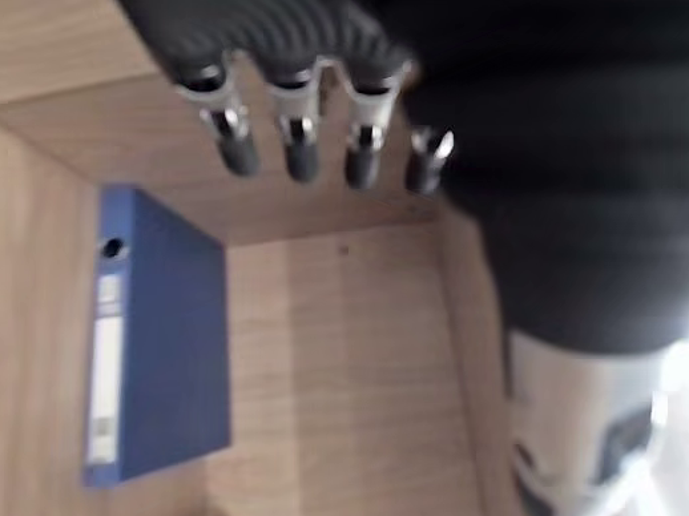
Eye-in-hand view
Question: What's the z-distance of pixel [552, 237] from the camera?
Answer: Around 5.3 cm

Question: What's the z-distance of pixel [407, 228] from the camera?
Answer: Around 56.4 cm

Question: how far away is pixel [347, 45] from the camera in this shot
Answer: Around 6.7 cm

Question: For this image, determine the depth of pixel [165, 205].
Answer: Around 45.6 cm

Question: If you measured straight from pixel [339, 355] to pixel [347, 45] with a ruler, what would you get?
Answer: Around 49.7 cm

Question: I'd like to know the distance between pixel [552, 237] and pixel [407, 228].
Answer: Around 51.7 cm

Question: Which sits closer to the camera, pixel [289, 233] or pixel [105, 206], in this frame?
Answer: Pixel [105, 206]

